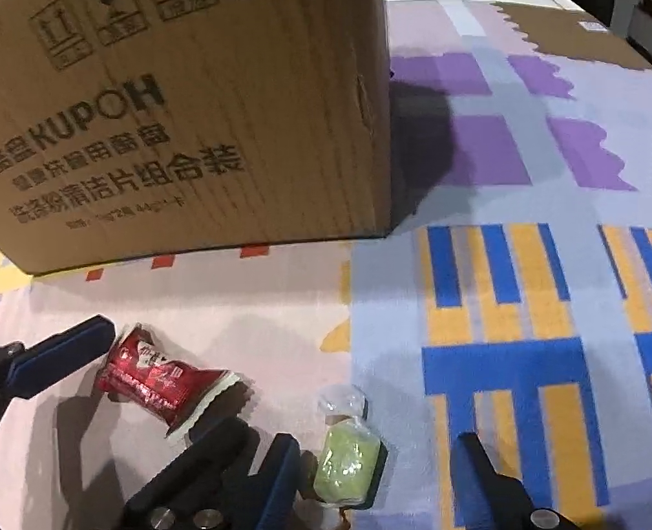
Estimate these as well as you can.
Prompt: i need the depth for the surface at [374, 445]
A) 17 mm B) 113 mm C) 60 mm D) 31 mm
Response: B)

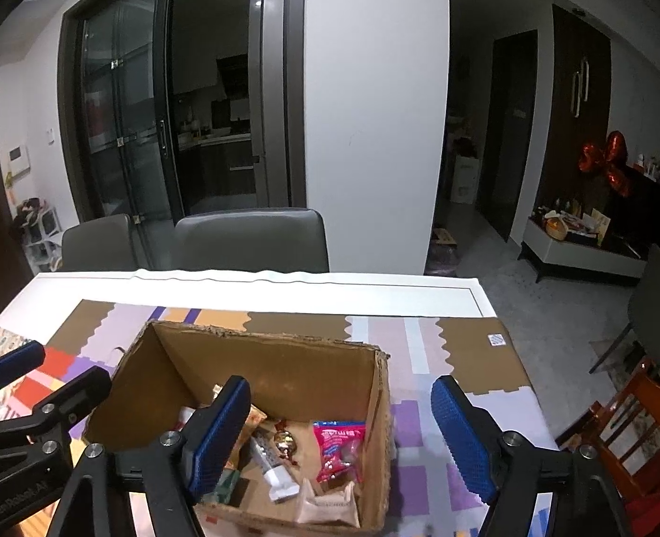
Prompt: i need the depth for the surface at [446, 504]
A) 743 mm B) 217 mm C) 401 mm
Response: B)

